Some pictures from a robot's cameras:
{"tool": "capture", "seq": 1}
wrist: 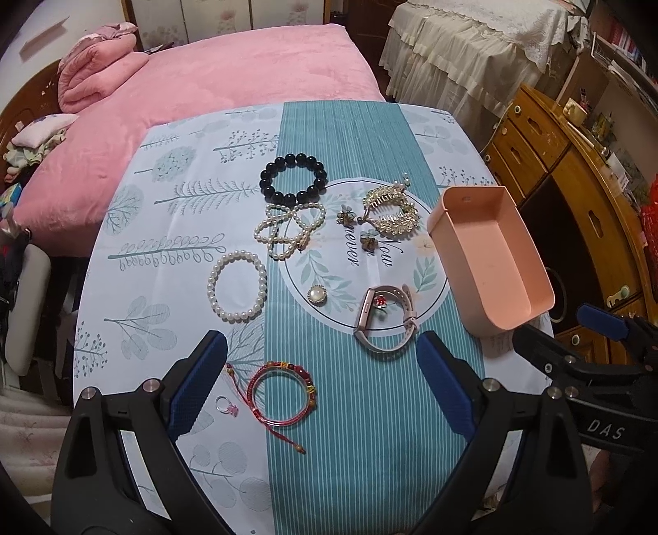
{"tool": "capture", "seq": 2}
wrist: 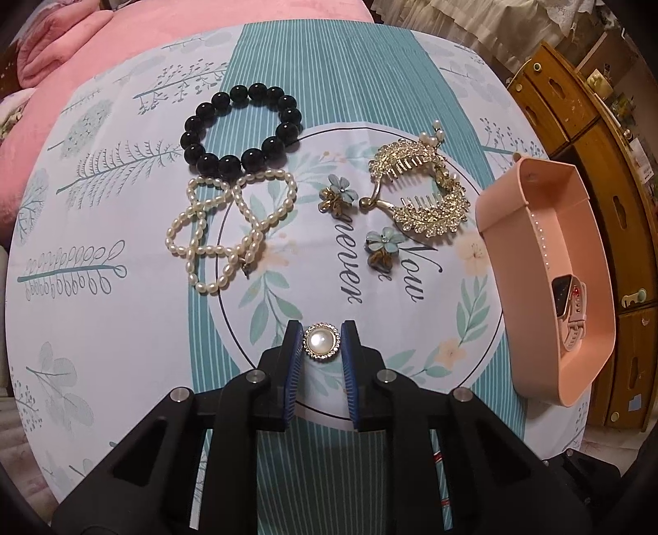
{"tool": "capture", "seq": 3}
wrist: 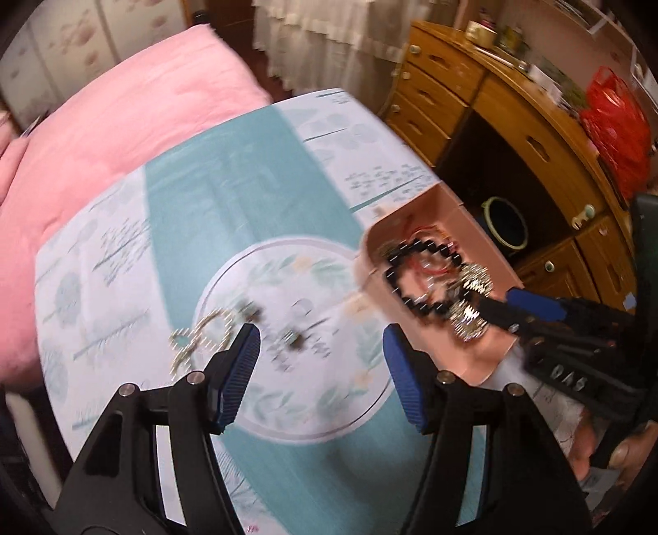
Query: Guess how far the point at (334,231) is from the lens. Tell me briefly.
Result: It's about 10.5in away.
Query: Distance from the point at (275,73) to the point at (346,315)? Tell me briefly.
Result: 75.2in or so.
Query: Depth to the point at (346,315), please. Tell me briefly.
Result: The camera is 9.2in from the point at (346,315).
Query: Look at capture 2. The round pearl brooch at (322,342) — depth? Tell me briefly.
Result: 5.0in from the camera.
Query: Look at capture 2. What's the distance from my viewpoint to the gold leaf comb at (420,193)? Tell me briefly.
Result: I'd estimate 6.2in.
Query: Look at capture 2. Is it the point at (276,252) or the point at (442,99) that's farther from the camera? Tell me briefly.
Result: I'd go with the point at (442,99).
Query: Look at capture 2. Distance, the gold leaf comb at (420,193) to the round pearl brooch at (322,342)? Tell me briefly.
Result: Around 4.5in, point to point.
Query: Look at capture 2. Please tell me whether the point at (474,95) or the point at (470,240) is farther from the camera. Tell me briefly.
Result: The point at (474,95), by depth.
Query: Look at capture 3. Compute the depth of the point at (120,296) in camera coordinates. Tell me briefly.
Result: About 8.8in.
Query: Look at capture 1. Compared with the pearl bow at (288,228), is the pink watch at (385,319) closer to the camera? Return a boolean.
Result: true
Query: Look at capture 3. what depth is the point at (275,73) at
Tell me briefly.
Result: It's about 57.4in away.
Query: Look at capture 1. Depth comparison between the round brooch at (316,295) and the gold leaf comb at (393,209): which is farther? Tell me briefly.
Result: The gold leaf comb is more distant.
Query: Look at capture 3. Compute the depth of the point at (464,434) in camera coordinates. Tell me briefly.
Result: Close to 1.9in.
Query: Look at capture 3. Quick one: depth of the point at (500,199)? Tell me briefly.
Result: About 34.5in.
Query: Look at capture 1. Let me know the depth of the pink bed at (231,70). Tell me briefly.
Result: Somewhere near 30.4in.
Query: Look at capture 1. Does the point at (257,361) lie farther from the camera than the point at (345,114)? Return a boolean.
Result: false
